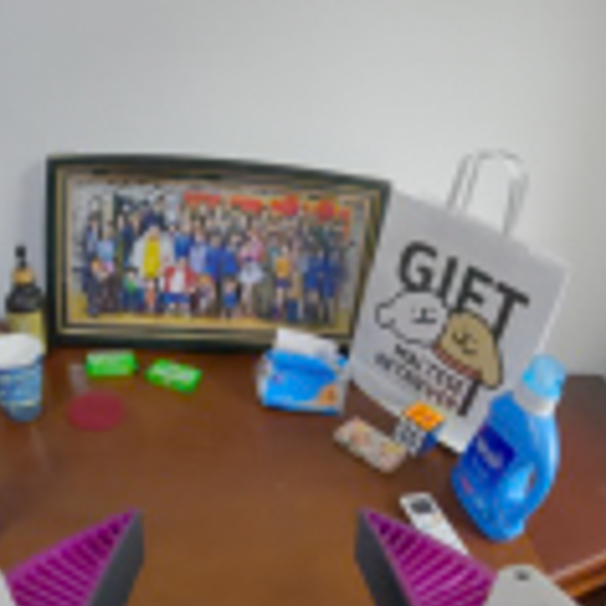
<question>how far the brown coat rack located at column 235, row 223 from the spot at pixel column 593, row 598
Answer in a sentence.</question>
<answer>This image doesn't seem to have a brown coat rack in it.</answer>
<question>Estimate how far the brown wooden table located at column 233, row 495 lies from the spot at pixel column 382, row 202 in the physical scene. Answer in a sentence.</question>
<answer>distance from the spot at pixel column 382, row 202 to the brown wooden table located at column 233, row 495 is roughly 0.567 meters</answer>
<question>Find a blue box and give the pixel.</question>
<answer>column 300, row 377</answer>
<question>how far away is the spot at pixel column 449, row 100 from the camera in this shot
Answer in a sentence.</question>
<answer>The spot at pixel column 449, row 100 appears at a camera distance of 0.809 meters.</answer>
